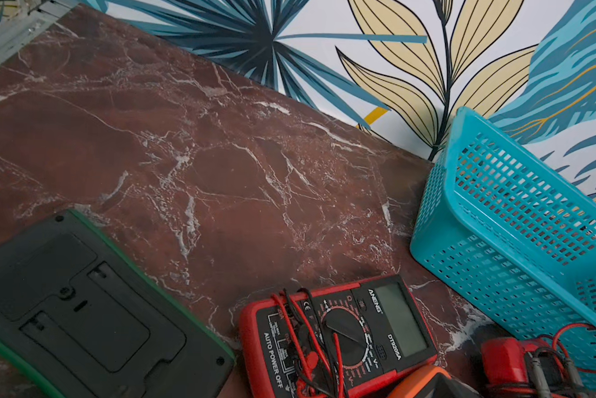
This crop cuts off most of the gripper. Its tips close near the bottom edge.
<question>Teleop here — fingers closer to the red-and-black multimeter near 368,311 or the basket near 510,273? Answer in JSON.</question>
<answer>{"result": "red-and-black multimeter"}</answer>
